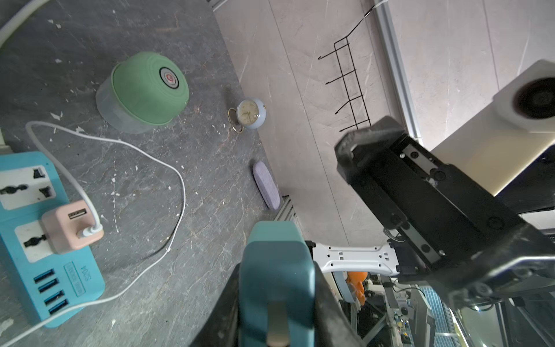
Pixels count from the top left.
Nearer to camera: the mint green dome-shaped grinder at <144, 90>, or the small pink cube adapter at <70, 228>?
The small pink cube adapter.
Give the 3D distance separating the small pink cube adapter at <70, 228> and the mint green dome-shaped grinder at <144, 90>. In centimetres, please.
Roughly 16.0 centimetres.
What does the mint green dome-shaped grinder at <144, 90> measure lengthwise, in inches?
Roughly 5.0 inches.
